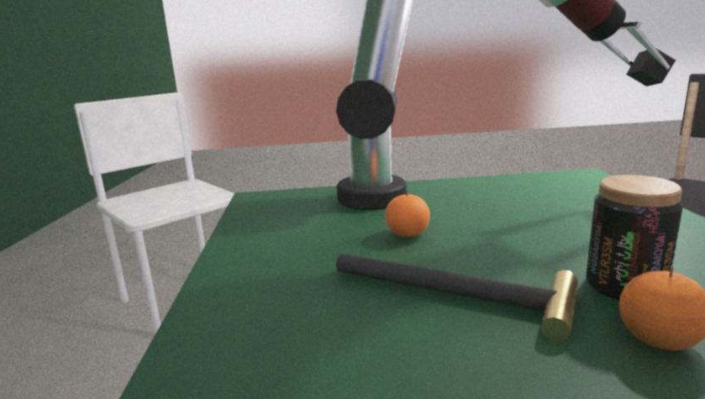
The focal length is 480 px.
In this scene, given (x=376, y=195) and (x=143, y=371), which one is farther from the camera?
(x=376, y=195)

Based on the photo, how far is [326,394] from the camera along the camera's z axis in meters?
0.427

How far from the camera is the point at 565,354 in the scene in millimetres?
464

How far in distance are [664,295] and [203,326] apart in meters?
0.466

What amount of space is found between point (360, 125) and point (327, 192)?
20.4 centimetres

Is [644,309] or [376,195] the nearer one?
[644,309]

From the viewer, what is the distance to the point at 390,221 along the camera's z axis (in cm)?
73.7

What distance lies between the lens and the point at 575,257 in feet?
2.161

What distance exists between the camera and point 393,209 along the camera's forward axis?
0.732 meters

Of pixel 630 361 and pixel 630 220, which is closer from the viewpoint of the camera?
pixel 630 361

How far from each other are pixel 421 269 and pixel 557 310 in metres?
0.163

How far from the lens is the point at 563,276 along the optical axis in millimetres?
555

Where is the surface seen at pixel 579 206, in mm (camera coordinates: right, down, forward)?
(399, 12, 848)

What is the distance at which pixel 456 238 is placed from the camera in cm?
74.2

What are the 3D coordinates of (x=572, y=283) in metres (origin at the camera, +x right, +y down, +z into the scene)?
(0.249, 0.095, 0.545)

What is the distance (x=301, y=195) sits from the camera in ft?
3.253

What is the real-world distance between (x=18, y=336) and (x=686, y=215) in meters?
2.200

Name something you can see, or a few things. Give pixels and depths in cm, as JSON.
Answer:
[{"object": "hammer", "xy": [479, 289], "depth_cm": 55.4}, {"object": "jar", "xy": [632, 230], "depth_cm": 51.6}, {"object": "block", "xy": [649, 68], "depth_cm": 79.0}]
